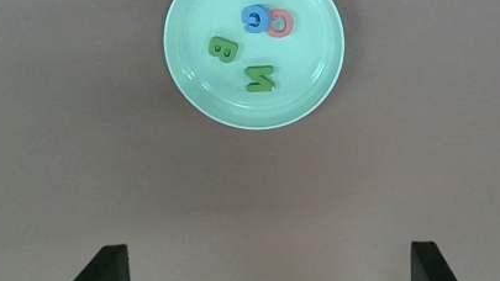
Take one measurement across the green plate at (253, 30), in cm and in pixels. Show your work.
Real span ≈ 19.6 cm
Edges: (164, 41), (343, 41)
Apparent span = 343 - 164 = 179 px
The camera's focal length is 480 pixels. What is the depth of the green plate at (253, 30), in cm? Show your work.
Depth = focal length · real span / apparent span = 480 · 19.6 / 179 = 52.6 cm
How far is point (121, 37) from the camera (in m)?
0.550
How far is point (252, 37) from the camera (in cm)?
54.4
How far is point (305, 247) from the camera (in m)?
0.634
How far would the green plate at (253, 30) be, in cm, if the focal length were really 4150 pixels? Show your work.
Depth = focal length · real span / apparent span = 4150 · 19.6 / 179 = 454.4 cm
